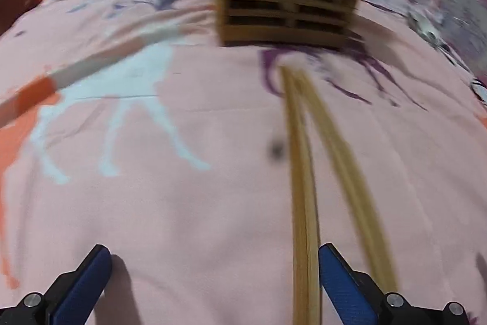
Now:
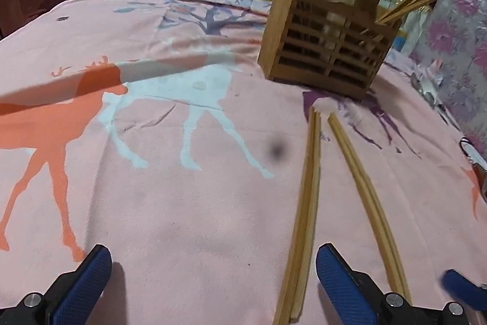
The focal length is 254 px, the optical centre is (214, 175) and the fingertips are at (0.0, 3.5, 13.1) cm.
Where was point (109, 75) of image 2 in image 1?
[43, 87]
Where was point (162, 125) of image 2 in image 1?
[87, 129]
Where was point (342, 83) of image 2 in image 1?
[312, 33]
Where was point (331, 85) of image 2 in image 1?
[300, 37]
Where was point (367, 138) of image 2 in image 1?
[350, 93]
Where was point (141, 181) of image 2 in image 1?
[61, 199]
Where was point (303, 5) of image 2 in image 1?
out of view
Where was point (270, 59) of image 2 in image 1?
[220, 21]
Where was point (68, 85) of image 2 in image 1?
[9, 107]
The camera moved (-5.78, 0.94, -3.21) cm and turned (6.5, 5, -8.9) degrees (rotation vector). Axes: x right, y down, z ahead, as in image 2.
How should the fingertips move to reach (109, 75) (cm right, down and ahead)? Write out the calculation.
In image 1: (43, 87)
Lens distortion: too large to triangulate
Depth by eye ≈ 20.6 cm
Right of the camera ≈ -9.6 cm
Down from the camera ≈ -9.1 cm
Offset = (right, down, depth) - fingertips = (-9.6, -9.1, 20.6) - (0.0, 3.5, 13.1) = (-9.6, -12.6, 7.5) cm
Would closing now pinch that exact spot? no
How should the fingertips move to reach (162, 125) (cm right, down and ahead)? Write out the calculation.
In image 1: (87, 129)
Lens distortion: too large to triangulate
Depth by eye ≈ 18.7 cm
Right of the camera = (x - centre x) · depth / focal length = (162 - 214) · 18.7 / 254 = -3.8 cm
Down from the camera = (y - centre y) · depth / focal length = (125 - 175) · 18.7 / 254 = -3.7 cm
Offset = (right, down, depth) - fingertips = (-3.8, -3.7, 18.7) - (0.0, 3.5, 13.1) = (-3.8, -7.2, 5.6) cm
Would closing now pinch that exact spot? no
